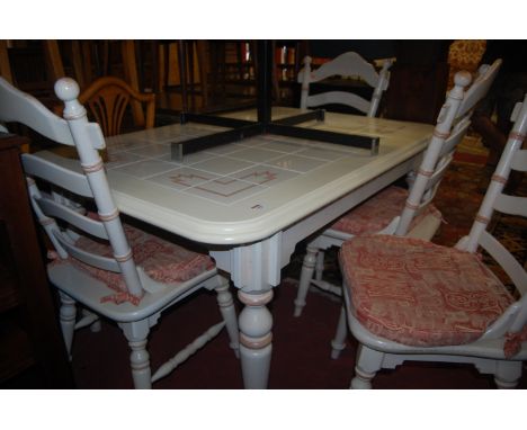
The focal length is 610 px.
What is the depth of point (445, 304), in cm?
159.2
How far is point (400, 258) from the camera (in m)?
1.810
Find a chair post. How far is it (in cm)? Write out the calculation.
Position in the image: (98, 177)
Opposite edges: (64, 78), (139, 296)
Apparent size = sqrt((139 - 64)^2 + (296 - 78)^2) = 231 px
Actual size: about 53.2 cm
Distance from the camera = focal length * actual size / apparent size = 610 * 53.2 / 231 = 140.5 cm
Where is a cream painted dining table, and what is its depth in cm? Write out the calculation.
Position in the image: (253, 199)
Opposite edges: (41, 155), (419, 159)
Apparent size = sqrt((419 - 41)^2 + (159 - 155)^2) = 378 px
Actual size: about 101.8 cm
Distance from the camera = focal length * actual size / apparent size = 610 * 101.8 / 378 = 164.3 cm
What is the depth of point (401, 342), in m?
1.535
